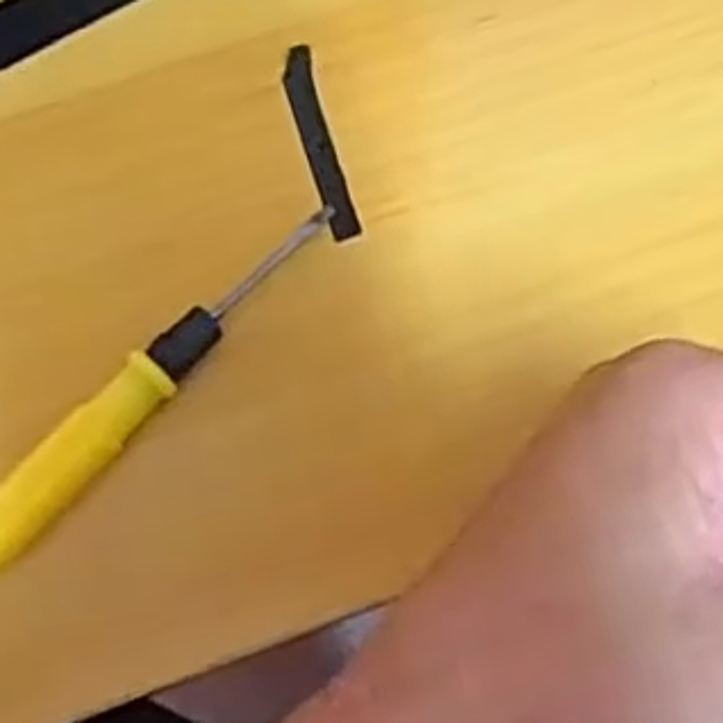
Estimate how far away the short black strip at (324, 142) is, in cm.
39.0
